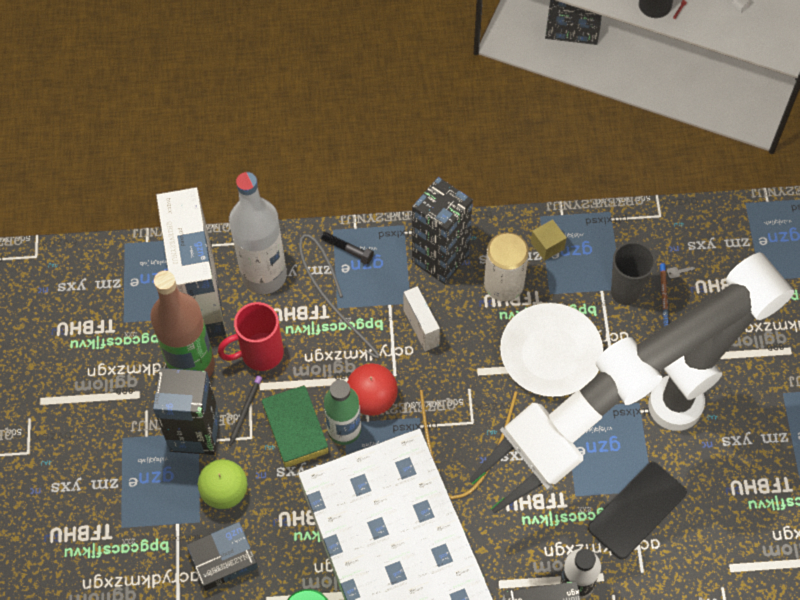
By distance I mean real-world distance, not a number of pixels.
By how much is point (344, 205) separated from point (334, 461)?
1.30 m

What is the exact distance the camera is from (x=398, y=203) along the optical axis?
355.1 cm

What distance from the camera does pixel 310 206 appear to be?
3550mm

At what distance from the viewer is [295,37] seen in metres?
3.76

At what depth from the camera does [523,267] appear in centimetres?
243.6

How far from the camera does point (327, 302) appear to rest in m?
2.52

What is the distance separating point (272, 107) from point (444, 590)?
171.9 cm

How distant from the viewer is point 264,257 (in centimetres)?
242.2

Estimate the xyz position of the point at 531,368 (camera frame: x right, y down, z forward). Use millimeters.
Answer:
(212, 110, 2465)

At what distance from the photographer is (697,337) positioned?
213.9cm

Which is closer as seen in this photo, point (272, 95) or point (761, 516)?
point (761, 516)

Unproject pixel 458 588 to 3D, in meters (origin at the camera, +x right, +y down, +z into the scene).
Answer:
(0.086, 0.424, 2.251)

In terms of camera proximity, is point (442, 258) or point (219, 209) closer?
point (442, 258)

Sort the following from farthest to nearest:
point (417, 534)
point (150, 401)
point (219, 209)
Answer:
point (219, 209), point (150, 401), point (417, 534)

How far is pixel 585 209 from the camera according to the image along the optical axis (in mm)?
2600

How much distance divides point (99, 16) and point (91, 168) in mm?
441

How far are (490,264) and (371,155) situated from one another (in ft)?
4.03
